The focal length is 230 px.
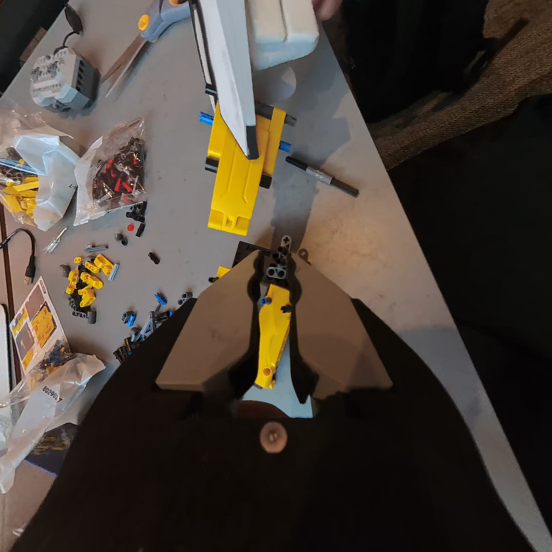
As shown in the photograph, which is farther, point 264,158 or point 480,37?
point 480,37

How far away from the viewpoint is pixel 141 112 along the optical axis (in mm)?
283

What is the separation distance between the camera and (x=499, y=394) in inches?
10.13

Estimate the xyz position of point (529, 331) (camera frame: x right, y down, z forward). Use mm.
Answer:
(247, 54, 226)

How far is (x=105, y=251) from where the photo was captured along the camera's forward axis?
300 millimetres

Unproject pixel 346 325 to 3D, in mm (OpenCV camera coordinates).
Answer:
(25, 18, 82)

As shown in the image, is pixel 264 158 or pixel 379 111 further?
pixel 379 111

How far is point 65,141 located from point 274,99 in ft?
1.018

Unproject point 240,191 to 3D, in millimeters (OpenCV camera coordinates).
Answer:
(-20, -49, 133)

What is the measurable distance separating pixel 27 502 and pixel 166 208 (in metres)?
0.376

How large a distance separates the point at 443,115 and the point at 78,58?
922mm

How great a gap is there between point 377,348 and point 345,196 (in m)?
0.140

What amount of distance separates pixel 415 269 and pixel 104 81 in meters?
0.440

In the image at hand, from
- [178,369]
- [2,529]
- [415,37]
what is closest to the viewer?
[178,369]

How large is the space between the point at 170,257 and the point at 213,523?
248 millimetres

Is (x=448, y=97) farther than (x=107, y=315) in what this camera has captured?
Yes

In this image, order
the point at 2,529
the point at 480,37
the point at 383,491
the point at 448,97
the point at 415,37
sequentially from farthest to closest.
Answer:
1. the point at 448,97
2. the point at 480,37
3. the point at 415,37
4. the point at 2,529
5. the point at 383,491

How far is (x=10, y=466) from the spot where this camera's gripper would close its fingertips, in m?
0.336

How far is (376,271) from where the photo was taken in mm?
171

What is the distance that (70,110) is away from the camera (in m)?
0.348

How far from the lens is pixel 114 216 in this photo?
296 millimetres

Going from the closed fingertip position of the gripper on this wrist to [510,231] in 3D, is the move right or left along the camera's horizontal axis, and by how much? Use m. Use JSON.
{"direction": "right", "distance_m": 0.213}

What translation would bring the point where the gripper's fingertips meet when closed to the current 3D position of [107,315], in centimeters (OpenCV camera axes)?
(-21.2, 6.5, 14.0)

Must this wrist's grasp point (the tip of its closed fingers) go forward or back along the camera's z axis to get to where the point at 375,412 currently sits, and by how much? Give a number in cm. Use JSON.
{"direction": "back", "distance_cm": 9.4}

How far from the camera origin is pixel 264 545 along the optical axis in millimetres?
37

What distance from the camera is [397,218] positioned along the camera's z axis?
0.167m

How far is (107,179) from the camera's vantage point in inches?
11.22
